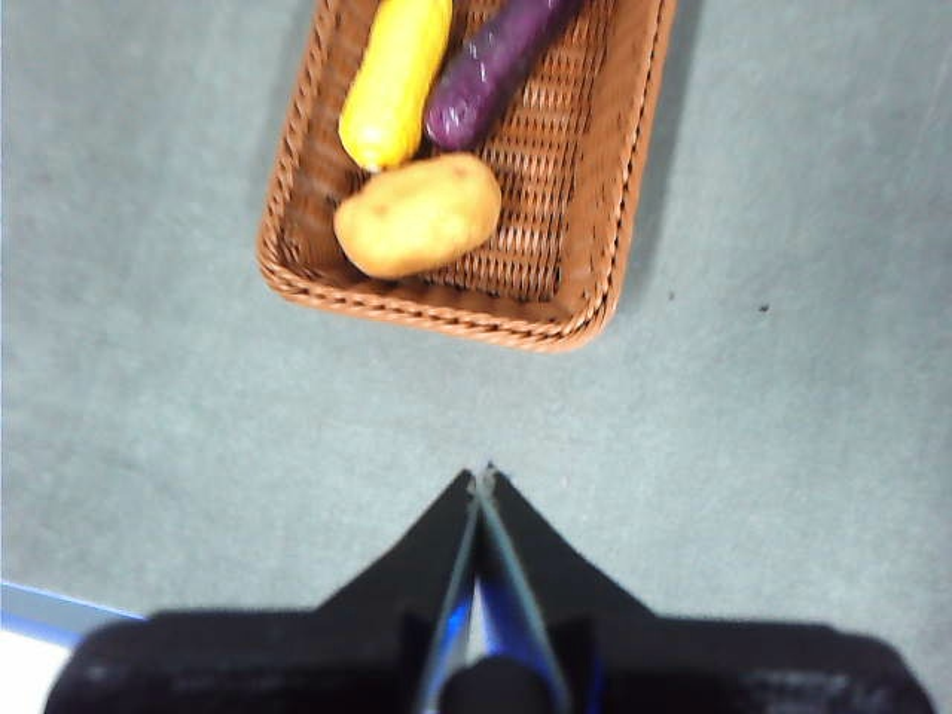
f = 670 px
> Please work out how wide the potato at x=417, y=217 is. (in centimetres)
5.6 centimetres
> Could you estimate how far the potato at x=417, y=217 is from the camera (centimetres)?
34.9 centimetres
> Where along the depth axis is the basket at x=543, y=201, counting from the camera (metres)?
0.406 metres
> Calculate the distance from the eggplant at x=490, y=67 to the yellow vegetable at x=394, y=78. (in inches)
2.1 inches
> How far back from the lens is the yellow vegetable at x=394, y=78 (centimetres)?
37.6 centimetres
